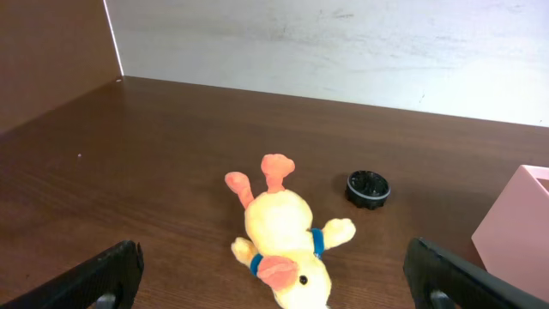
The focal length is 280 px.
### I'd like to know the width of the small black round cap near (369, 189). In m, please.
Around 0.052 m.

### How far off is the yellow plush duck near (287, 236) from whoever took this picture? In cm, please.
Around 24.5 cm.

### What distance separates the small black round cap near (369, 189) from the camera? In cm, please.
Around 35.4 cm.

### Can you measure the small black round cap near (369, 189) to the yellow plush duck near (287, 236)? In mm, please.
Around 156 mm.

